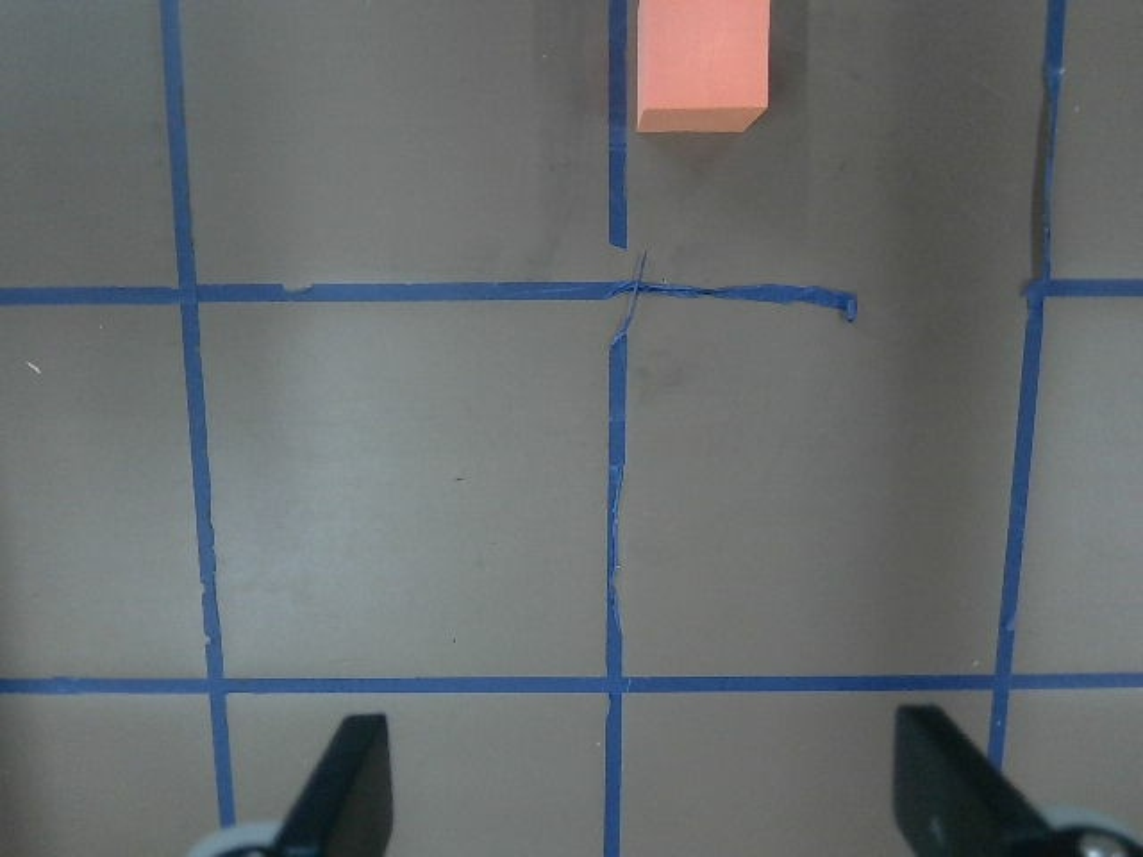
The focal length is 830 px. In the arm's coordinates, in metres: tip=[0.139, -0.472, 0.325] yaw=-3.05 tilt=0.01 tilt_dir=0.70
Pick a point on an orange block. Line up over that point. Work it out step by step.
Orange block: at (704, 49)
Where the gripper would land: (604, 470)
Gap right in the picture ~ 0.049 m
Gap up in the picture ~ 0.213 m
Picture right, in the arm's axes = (cos(yaw), sin(yaw)) = (cos(-3.05), sin(-3.05)) = (-0.996, -0.091)
Picture up, in the arm's axes = (-sin(yaw), cos(yaw)) = (0.091, -0.996)
Move = gap right * picture right + gap up * picture up = 0.049 * (-0.996, -0.091) + 0.213 * (0.091, -0.996) = (-0.029, -0.217) m
New position = tip + move = (0.139, -0.472) + (-0.029, -0.217) = (0.110, -0.689) m
Distance to move = sqrt((-0.029)**2 + (-0.217)**2) = 0.219 m
Lined up to begin with (within 0.02 m)? 0.219 >= 0.02, so no
